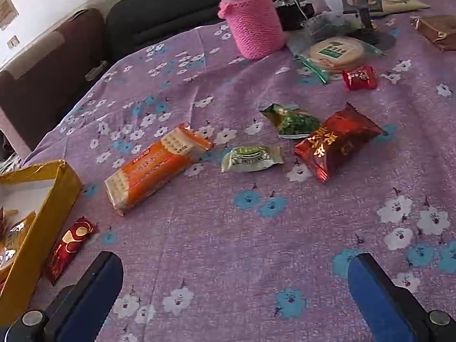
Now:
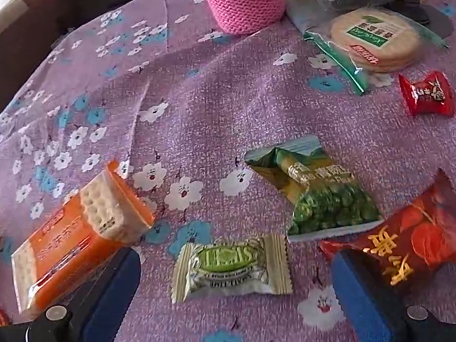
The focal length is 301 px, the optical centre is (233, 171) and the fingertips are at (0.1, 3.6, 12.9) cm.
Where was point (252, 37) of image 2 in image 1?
[263, 60]
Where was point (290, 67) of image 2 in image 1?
[285, 74]
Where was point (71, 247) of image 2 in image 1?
[157, 164]
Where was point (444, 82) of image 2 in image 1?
[370, 70]
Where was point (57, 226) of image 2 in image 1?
[145, 157]
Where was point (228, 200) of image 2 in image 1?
[250, 136]
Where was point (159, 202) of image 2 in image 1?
[211, 142]
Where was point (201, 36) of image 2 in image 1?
[230, 61]
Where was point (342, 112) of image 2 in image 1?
[313, 93]
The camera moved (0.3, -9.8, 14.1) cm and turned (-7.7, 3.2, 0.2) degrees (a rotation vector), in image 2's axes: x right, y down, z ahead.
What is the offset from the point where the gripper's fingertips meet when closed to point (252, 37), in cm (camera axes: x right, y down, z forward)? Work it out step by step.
Same point in image 1: (263, 60)
Lens distortion: too large to triangulate
Depth by eye ≈ 26.1 cm
Right of the camera ≈ 1.8 cm
Down from the camera ≈ -12.5 cm
Offset = (right, down, depth) - fingertips = (1.8, -12.5, 26.1) - (0.1, 3.6, 12.9) = (1.7, -16.1, 13.2) cm
Between the fingers? no
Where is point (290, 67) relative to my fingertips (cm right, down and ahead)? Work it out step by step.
Same point in image 1: (285, 74)
Lens distortion: too large to triangulate
Depth by eye ≈ 21.5 cm
Right of the camera ≈ 4.3 cm
Down from the camera ≈ -7.9 cm
Offset = (right, down, depth) - fingertips = (4.3, -7.9, 21.5) - (0.1, 3.6, 12.9) = (4.2, -11.5, 8.6) cm
Between the fingers? no
